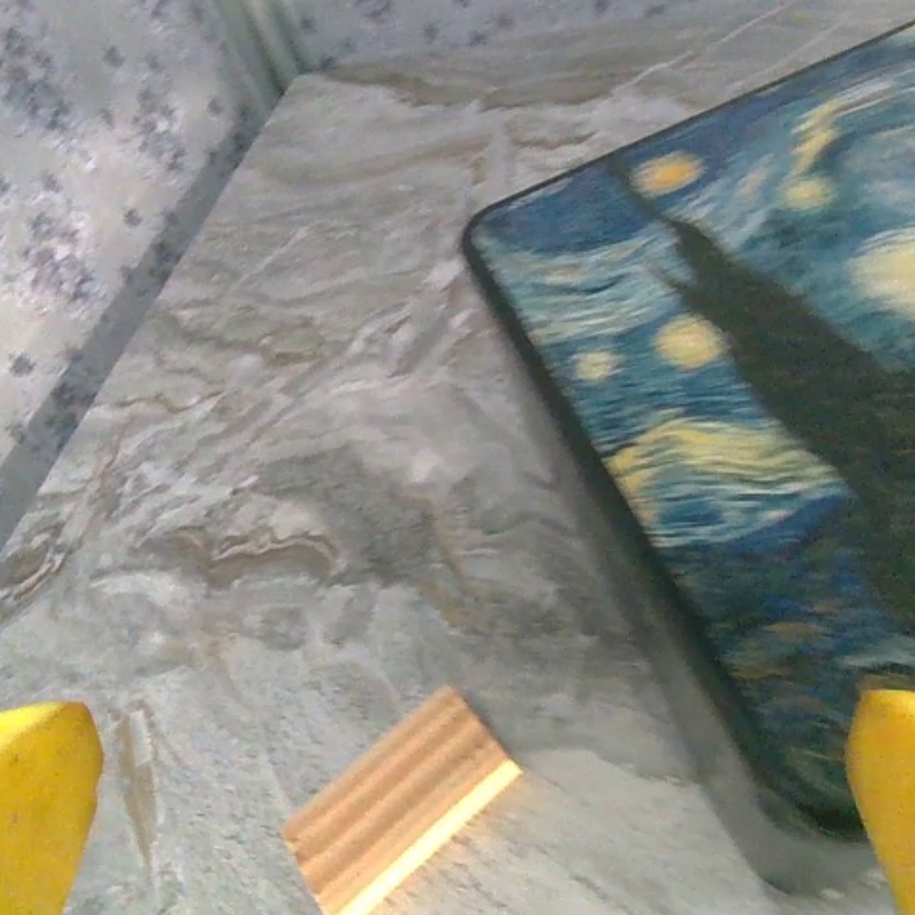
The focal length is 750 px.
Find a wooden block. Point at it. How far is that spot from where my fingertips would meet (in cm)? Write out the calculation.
Where the fingertips would meet: pixel (467, 740), depth ≈ 9.3 cm
Wooden block: pixel (378, 820), depth ≈ 19.5 cm
Ahead = object depth - fingertip depth = 19.5 - 9.3 = 10.2 cm
Right of the fingertips ≈ -2.2 cm
Down from the fingertips ≈ 6.0 cm
Straight-line distance = √(ahead² + right² + down²) = √(10.2² + (-2.2)² + 6.0²) = 12.0 cm
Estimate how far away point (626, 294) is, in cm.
18.1
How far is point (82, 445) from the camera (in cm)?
34.2
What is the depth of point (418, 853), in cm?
19.2
